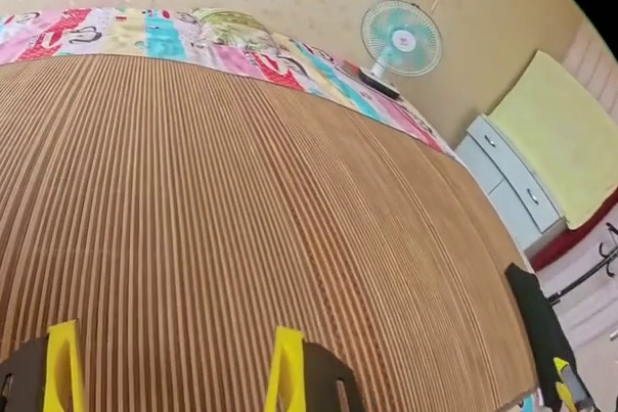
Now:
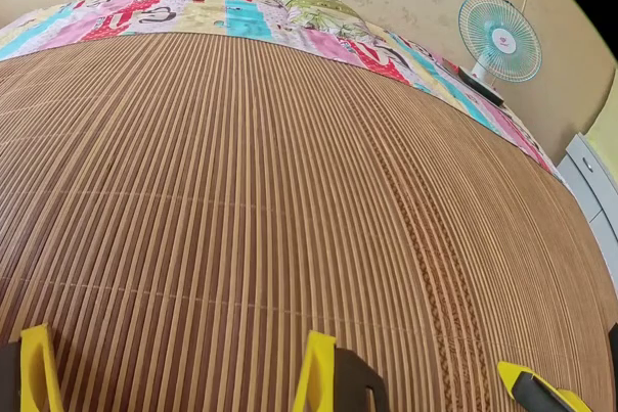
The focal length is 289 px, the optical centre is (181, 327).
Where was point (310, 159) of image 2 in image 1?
[214, 161]
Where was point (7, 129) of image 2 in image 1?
out of view
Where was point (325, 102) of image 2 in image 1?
[227, 115]
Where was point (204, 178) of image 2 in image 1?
[138, 178]
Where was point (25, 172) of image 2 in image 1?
out of view
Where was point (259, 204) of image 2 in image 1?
[178, 194]
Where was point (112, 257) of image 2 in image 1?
[81, 233]
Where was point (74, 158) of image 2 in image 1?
[37, 166]
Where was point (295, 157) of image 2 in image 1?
[202, 160]
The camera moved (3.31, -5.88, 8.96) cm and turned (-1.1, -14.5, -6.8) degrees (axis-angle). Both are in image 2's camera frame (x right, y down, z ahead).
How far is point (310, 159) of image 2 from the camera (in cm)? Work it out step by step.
Match in image 1: (214, 161)
Lens distortion: too large to triangulate
Estimated depth: about 25.2 cm
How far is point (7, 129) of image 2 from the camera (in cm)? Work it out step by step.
Match in image 1: out of view, so can't triangulate
Estimated depth: about 29.7 cm
